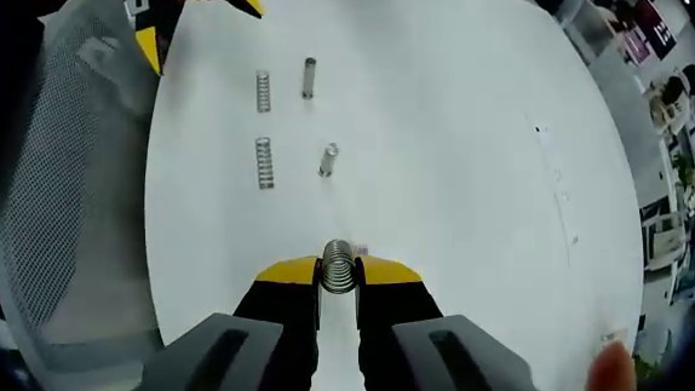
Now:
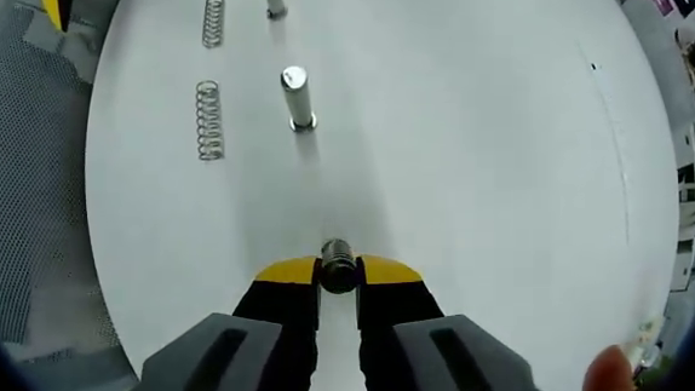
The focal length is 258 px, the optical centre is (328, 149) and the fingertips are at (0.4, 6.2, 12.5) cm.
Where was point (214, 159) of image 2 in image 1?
[268, 190]
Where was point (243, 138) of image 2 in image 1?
[287, 178]
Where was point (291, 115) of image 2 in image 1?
[319, 165]
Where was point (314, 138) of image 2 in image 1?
[331, 182]
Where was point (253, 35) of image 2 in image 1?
[291, 106]
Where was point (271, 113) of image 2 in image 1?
[306, 163]
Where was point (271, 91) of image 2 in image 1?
[305, 149]
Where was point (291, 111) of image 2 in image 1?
[321, 163]
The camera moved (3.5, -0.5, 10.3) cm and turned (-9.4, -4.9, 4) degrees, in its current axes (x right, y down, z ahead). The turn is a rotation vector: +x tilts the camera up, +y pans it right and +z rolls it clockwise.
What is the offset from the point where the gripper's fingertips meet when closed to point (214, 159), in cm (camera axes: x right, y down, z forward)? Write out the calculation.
In image 1: (268, 190)
Lens distortion: small
Corrected for the turn = (268, 190) rotated by (9.4, 4.9, -4) degrees = (293, 150)
Disparity in x = 293 - 214 = 79 px
Pixels from centre = 293 - 328 = -35 px
Depth = (focal length × move right - pixels from centre × move ahead) / disparity = (258 × 3.5 - (-35) × 10.3) / 79 = (903 - (-360.5)) / 79 = 1263.5 / 79 = 16.0 cm
Right of the camera ≈ -7.6 cm
Down from the camera ≈ 0.7 cm
Offset = (right, down, depth) - fingertips = (-7.6, 0.7, 16.0) - (0.4, 6.2, 12.5) = (-8.0, -5.5, 3.5) cm
Would closing now pinch that exact spot? no
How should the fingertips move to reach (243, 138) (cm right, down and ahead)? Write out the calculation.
In image 1: (287, 178)
Lens distortion: small
Corrected for the turn = (287, 178) rotated by (9.4, 4.9, -4) degrees = (310, 137)
Disparity in x = 310 - 243 = 67 px
Pixels from centre = 310 - 328 = -18 px
Depth = (focal length × move right - pixels from centre × move ahead) / disparity = (258 × 3.5 - (-18) × 10.3) / 67 = (903 - (-185.4)) / 67 = 1088.4 / 67 = 16.2 cm
Right of the camera ≈ -5.6 cm
Down from the camera ≈ -0.7 cm
Offset = (right, down, depth) - fingertips = (-5.6, -0.7, 16.2) - (0.4, 6.2, 12.5) = (-6.0, -6.9, 3.7) cm
Would closing now pinch that exact spot? no
